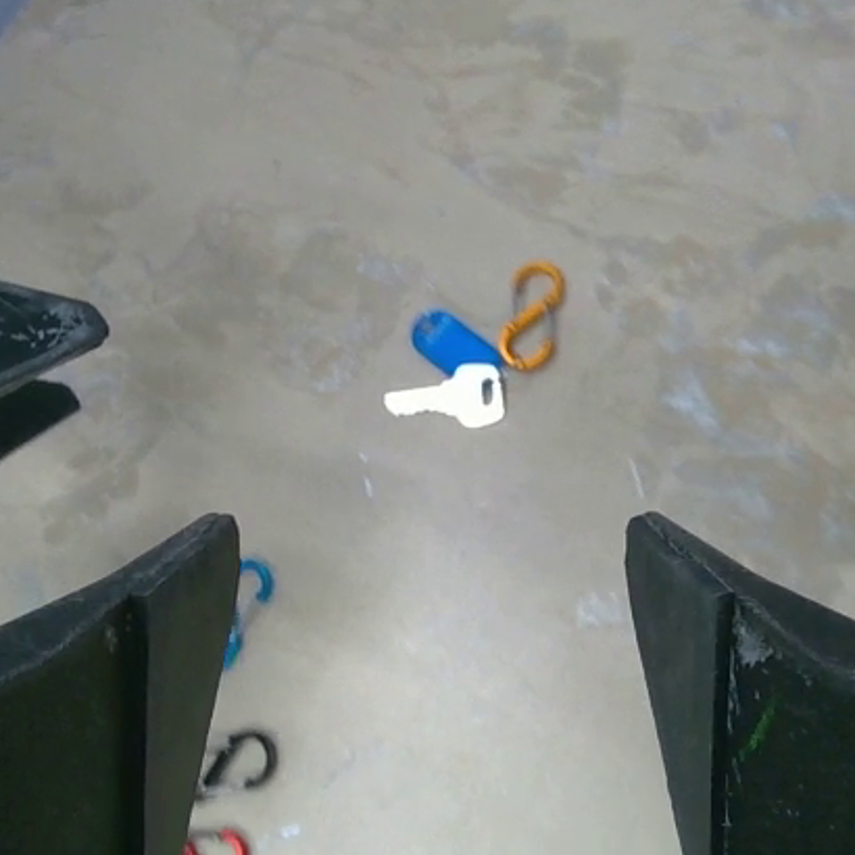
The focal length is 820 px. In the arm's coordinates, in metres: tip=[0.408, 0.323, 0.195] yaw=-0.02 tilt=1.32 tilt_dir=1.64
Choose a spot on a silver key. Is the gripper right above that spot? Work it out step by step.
Silver key: at (468, 397)
Spot straight below the gripper: (584, 667)
Offset right in the image ≈ -0.040 m
Offset up in the image ≈ 0.114 m
Image right, in the arm's axes = (cos(yaw), sin(yaw)) = (cos(-0.02), sin(-0.02)) = (1.000, -0.020)
Image up, in the arm's axes = (-sin(yaw), cos(yaw)) = (0.020, 1.000)
Move = offset right × image right + offset up × image up = -0.040 × (1.000, -0.020) + 0.114 × (0.020, 1.000) = (-0.038, 0.115) m
New position = tip + move = (0.408, 0.323) + (-0.038, 0.115) = (0.370, 0.438) m
Distance to move = √((-0.038)² + 0.115²) = 0.121 m
Lined up (within 0.02 m)? 0.121 ≥ 0.02, so no
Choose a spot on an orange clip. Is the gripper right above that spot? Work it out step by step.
Orange clip: at (541, 309)
Spot straight below the gripper: (584, 667)
Offset right in the image ≈ -0.006 m
Offset up in the image ≈ 0.151 m
Image right, in the arm's axes = (cos(yaw), sin(yaw)) = (cos(-0.02), sin(-0.02)) = (1.000, -0.020)
Image up, in the arm's axes = (-sin(yaw), cos(yaw)) = (0.020, 1.000)
Move = offset right × image right + offset up × image up = -0.006 × (1.000, -0.020) + 0.151 × (0.020, 1.000) = (-0.003, 0.151) m
New position = tip + move = (0.408, 0.323) + (-0.003, 0.151) = (0.405, 0.474) m
Distance to move = √((-0.003)² + 0.151²) = 0.151 m
Lined up (within 0.02 m)? 0.151 ≥ 0.02, so no
